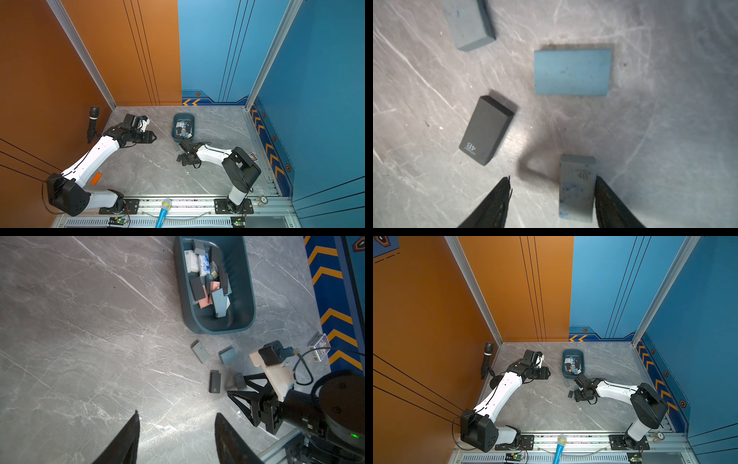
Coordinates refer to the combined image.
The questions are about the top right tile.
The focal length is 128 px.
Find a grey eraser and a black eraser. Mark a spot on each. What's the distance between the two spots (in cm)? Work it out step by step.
Grey eraser: pixel (577, 187), depth ≈ 8.9 cm
Black eraser: pixel (486, 130), depth ≈ 9.2 cm
Difference in the image plane ≈ 7.4 cm
Depth difference = 9.2 - 8.9 = 0.3 cm
Distance = sqrt(difference in the image plane^2 + depth difference^2) = sqrt(7.4^2 + 0.3^2) = 7.4 cm
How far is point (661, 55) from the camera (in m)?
0.075
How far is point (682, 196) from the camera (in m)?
0.089
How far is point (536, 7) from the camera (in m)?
0.081
